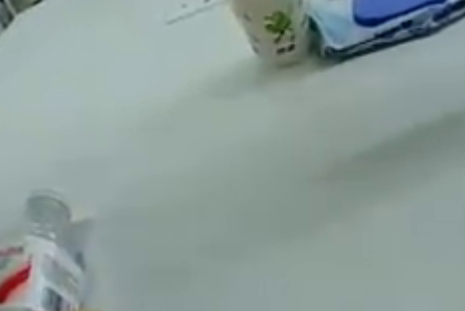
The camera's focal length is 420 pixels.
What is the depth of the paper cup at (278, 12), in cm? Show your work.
Physical span: about 5.8 cm
Edges: (237, 17), (305, 9)
Span in pixels = sqrt((305 - 237)^2 + (17 - 9)^2) = 68 px
Depth = focal length * physical span / span in pixels = 420 * 5.8 / 68 = 35.8 cm
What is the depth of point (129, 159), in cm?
33.0
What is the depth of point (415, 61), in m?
0.336
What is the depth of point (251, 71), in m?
0.386
